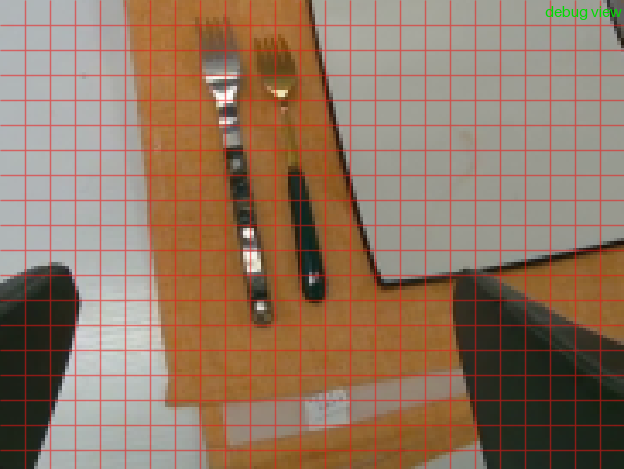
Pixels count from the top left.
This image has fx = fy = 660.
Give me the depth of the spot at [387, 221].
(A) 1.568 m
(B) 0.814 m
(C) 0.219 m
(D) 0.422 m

(D) 0.422 m

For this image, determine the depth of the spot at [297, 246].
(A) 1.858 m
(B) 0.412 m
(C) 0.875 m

(B) 0.412 m

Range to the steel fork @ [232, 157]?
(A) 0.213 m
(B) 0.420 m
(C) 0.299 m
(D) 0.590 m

(B) 0.420 m

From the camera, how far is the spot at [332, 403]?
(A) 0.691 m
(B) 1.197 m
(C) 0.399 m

(C) 0.399 m

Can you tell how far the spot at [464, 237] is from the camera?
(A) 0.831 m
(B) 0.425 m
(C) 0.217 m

(B) 0.425 m

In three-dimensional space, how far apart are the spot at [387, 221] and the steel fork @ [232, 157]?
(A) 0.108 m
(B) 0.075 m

(A) 0.108 m

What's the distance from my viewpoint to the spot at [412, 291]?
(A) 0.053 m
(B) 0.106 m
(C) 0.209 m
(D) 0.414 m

(D) 0.414 m

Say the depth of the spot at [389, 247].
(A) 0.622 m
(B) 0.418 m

(B) 0.418 m

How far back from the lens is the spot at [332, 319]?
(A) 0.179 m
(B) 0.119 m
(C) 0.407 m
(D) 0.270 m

(C) 0.407 m

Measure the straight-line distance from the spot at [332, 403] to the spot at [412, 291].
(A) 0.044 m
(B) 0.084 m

(B) 0.084 m

